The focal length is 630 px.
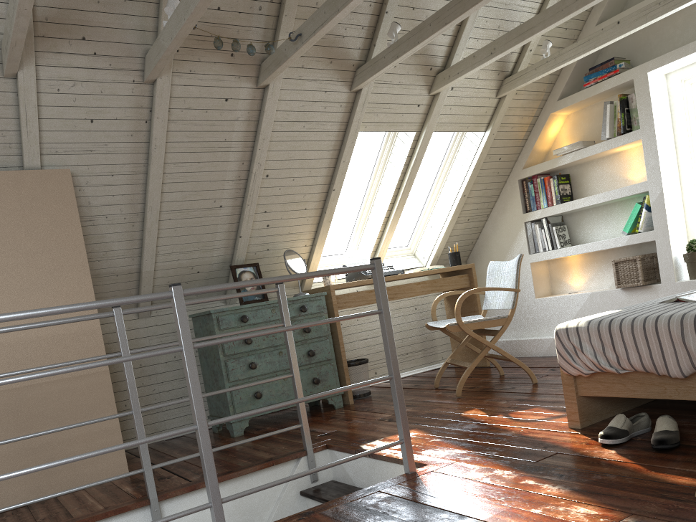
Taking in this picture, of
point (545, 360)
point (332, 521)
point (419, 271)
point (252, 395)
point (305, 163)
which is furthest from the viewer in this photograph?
point (419, 271)

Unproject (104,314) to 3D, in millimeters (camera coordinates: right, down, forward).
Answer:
(-1002, 219, 2576)

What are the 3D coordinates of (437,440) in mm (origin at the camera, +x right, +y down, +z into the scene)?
(402, 801, 2751)

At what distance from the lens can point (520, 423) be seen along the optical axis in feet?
9.23

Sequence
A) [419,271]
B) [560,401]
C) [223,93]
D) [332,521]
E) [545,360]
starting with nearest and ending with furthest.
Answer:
[332,521], [560,401], [223,93], [545,360], [419,271]

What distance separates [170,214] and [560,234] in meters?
2.87

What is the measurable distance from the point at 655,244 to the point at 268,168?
8.72 feet

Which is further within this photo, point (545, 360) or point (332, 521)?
point (545, 360)

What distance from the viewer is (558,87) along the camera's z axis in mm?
4690

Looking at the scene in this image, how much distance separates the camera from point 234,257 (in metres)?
4.12

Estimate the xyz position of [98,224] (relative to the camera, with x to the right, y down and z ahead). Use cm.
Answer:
(-136, -20, 348)

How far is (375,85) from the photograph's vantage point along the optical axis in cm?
388

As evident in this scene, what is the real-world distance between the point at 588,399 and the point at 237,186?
90.2 inches

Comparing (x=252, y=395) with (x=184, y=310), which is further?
(x=252, y=395)

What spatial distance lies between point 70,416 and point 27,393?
0.22 metres

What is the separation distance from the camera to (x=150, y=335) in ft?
13.2

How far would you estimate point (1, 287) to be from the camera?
9.48 feet

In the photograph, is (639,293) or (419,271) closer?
(639,293)

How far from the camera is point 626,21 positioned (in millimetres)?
3661

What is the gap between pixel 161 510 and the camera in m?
2.61

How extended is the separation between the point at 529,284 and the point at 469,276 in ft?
1.73

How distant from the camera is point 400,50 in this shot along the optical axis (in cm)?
341

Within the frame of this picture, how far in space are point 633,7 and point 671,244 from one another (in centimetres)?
149
